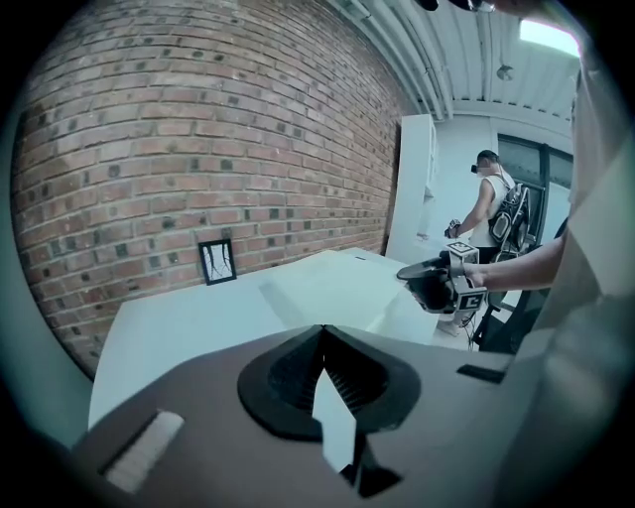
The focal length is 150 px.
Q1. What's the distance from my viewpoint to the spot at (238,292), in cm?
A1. about 46 centimetres

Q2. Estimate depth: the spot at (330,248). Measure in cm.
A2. about 92 centimetres

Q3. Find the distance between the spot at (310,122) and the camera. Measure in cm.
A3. about 56 centimetres

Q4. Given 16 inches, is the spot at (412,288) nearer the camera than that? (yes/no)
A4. yes

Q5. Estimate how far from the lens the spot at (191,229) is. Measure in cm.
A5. about 40 centimetres

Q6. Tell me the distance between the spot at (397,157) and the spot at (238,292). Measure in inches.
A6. about 66 inches

